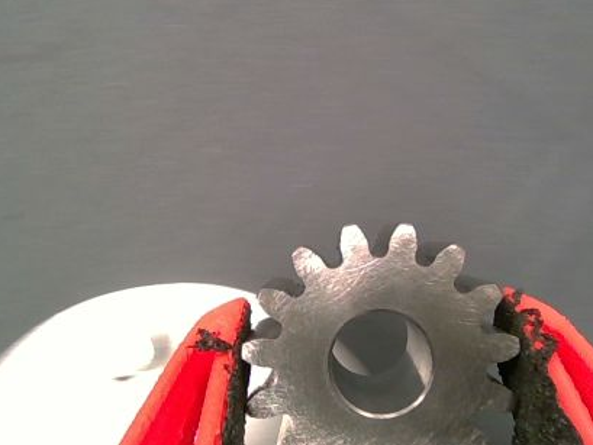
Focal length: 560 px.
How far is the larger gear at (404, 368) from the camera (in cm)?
7.9
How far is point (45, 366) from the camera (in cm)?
16.4
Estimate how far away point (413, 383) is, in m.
0.082
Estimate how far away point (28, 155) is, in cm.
17.4
